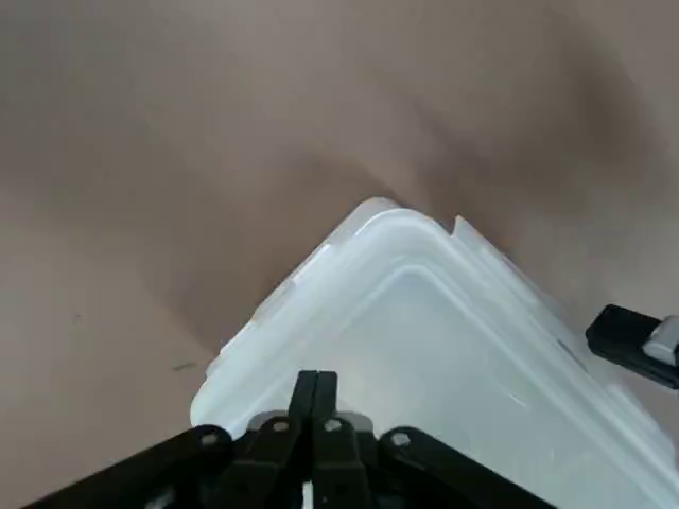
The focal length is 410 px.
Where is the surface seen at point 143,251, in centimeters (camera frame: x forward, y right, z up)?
(28.5, -13.7, 0.6)

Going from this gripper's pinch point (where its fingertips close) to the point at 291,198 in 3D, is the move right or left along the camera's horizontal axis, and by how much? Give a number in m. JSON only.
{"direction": "left", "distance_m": 0.025}

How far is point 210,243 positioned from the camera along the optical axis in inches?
11.16

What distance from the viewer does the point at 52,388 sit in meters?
0.317

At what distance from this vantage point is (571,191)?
10.72 inches

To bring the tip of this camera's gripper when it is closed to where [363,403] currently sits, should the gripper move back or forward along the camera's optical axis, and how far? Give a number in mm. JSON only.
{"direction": "forward", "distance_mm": 40}

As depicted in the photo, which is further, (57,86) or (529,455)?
(57,86)

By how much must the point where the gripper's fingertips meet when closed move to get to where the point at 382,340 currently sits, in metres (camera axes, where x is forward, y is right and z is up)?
(0.017, 0.026, 0.017)

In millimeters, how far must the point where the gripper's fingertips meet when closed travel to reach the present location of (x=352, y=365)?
29

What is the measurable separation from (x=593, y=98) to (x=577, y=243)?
0.094m

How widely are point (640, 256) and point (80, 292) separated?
398 millimetres

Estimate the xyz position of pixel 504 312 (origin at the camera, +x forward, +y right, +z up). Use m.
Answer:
(0.163, 0.065, -0.021)

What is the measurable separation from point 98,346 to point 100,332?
0.039ft

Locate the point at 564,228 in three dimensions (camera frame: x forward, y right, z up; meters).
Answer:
(0.279, 0.153, 0.022)

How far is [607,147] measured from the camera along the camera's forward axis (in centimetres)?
26.4

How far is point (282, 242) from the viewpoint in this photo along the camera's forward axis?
0.283 meters

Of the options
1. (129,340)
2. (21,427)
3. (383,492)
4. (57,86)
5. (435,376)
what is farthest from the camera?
(21,427)

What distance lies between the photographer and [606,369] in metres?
0.196

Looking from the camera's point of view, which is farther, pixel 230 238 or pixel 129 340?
pixel 129 340

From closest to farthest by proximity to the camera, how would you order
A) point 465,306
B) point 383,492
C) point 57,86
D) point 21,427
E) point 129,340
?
point 383,492
point 465,306
point 57,86
point 129,340
point 21,427

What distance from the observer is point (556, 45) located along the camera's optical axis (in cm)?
24.7

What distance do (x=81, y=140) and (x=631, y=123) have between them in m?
0.354

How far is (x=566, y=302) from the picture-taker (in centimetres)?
29.5

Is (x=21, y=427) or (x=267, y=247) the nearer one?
(x=267, y=247)

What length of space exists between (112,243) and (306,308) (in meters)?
0.190

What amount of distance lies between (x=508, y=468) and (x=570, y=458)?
0.029 metres

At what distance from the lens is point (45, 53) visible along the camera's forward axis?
0.821 feet
